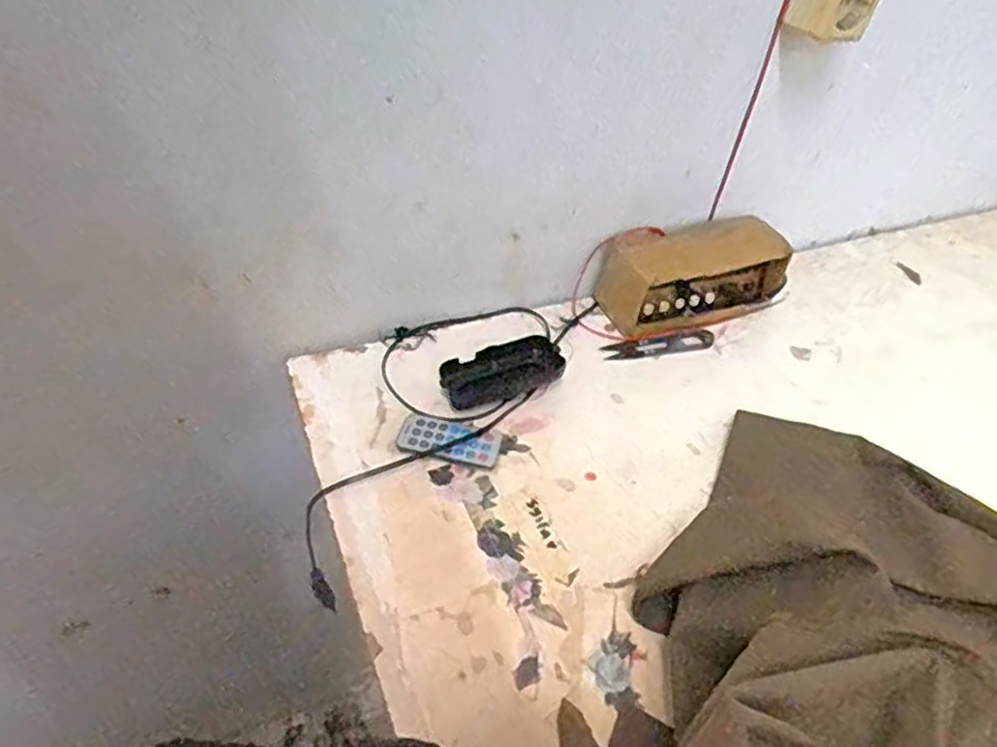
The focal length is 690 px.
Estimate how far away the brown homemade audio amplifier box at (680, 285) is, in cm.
70.8
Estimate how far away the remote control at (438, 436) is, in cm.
57.3
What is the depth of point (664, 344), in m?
0.684
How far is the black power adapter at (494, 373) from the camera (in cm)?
62.2
